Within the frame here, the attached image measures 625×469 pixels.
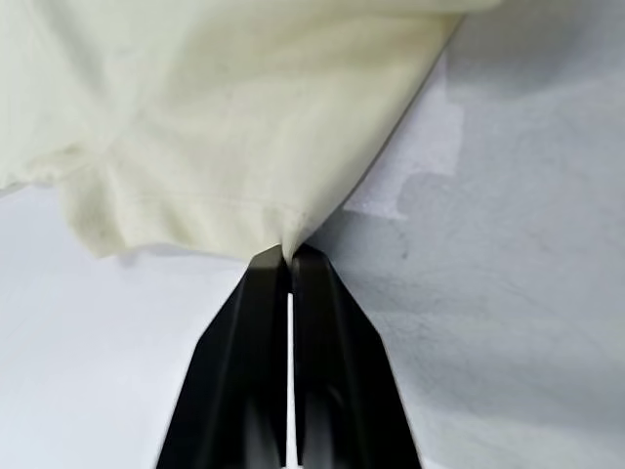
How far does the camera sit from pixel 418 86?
0.241 feet

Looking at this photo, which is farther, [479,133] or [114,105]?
[114,105]

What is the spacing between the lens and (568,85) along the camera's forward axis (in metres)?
0.065

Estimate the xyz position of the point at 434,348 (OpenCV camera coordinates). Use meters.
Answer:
(0.037, 0.031, 0.090)

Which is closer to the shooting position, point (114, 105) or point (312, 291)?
point (312, 291)

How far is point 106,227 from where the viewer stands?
0.138m

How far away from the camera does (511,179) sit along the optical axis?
0.072 m

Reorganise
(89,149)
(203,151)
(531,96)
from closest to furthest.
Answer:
1. (531,96)
2. (203,151)
3. (89,149)

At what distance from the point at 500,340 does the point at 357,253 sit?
1.79 inches

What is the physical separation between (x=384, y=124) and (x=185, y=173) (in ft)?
0.245

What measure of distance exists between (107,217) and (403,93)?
5.36 inches

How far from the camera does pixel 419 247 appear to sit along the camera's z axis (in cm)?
8.4

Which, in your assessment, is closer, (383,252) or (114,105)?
(383,252)

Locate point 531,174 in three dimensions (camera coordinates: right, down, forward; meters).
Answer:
(0.052, -0.017, 0.070)

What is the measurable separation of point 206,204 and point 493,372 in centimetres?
10.5

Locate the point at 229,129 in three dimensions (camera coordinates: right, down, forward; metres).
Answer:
(-0.027, -0.039, 0.099)

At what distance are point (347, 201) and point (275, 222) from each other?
0.075ft

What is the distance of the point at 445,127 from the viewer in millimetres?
75

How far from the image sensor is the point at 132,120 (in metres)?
0.126

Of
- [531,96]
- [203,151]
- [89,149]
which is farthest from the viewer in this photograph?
[89,149]

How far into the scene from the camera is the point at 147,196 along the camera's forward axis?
4.80 inches

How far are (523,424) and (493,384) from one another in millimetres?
14

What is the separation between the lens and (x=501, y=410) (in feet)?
0.276
